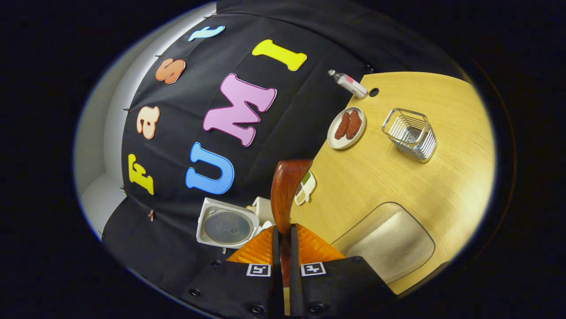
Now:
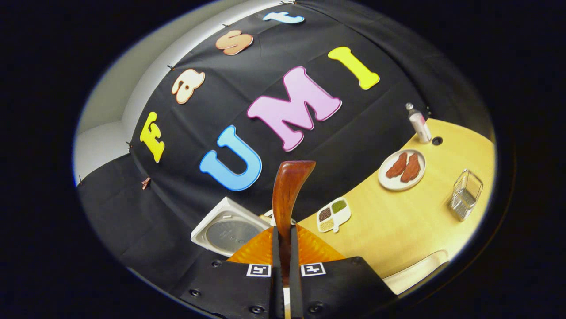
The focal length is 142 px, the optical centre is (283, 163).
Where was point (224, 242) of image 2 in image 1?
[221, 235]
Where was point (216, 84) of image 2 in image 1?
[170, 112]
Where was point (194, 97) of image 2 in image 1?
[158, 129]
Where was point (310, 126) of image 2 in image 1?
[257, 119]
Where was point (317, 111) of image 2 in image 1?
[258, 105]
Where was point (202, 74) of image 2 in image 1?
[156, 108]
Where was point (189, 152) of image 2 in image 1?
[173, 176]
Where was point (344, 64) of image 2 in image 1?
[269, 55]
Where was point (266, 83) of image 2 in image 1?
[209, 97]
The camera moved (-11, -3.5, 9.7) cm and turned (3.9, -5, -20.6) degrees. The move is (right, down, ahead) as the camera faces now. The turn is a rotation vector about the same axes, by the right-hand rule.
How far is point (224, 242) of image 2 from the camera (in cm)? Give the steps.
In image 1: (221, 235)
Lens distortion: too large to triangulate
Depth ≈ 34.8 cm
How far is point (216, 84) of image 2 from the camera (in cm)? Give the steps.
In image 1: (170, 112)
Lens distortion: too large to triangulate
Depth ≈ 56.6 cm
